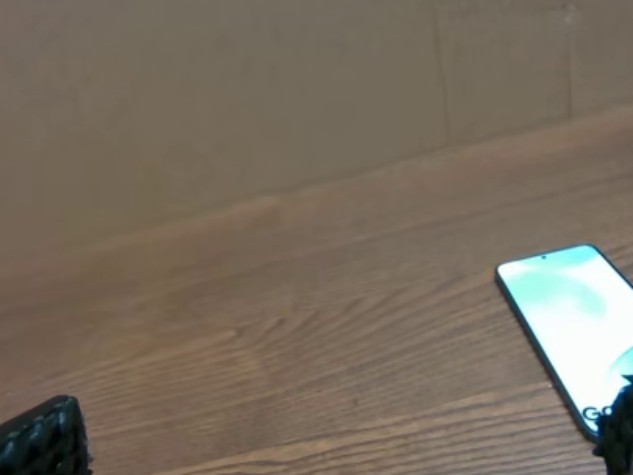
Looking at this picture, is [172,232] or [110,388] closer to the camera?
[110,388]

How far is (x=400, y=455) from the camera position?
27.2 cm

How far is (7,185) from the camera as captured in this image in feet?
1.907

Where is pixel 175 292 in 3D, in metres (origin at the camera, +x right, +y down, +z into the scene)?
(-0.132, 0.053, 0.483)

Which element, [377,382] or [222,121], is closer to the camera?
[377,382]

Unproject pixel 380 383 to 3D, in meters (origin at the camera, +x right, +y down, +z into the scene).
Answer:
(0.041, 0.092, 0.319)

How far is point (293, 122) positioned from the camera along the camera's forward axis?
571mm

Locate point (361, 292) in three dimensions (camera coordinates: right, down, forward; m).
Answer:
(0.036, 0.044, 0.406)

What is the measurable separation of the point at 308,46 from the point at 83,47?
0.227m

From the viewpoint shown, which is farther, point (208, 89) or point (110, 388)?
point (208, 89)

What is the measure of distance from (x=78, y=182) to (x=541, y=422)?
53.0 centimetres

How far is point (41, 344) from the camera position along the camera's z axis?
0.468 m

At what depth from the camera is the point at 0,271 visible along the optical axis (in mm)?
626

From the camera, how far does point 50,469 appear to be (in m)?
0.085

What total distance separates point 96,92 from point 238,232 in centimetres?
20.7

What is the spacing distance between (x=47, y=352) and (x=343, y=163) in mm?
359

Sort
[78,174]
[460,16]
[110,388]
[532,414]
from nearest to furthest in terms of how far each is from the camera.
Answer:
[532,414] < [110,388] < [460,16] < [78,174]

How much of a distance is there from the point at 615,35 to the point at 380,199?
319mm

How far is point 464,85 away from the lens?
0.564m

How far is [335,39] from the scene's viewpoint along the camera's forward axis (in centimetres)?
53.3

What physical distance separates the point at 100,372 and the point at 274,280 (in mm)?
159

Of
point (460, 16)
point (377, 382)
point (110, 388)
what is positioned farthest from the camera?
point (460, 16)

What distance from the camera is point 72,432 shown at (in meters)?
0.092
